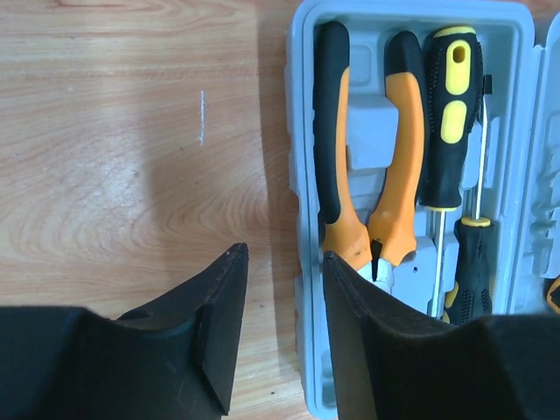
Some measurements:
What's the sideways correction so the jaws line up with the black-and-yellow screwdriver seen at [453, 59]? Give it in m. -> 0.075 meters to the right
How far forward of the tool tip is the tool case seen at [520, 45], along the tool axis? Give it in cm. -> 8.4 centimeters
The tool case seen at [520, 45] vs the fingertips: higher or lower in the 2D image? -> Higher
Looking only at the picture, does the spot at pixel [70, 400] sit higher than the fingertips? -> No
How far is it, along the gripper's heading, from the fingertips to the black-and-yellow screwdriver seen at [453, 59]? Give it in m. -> 0.071 meters
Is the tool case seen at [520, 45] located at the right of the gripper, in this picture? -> Yes
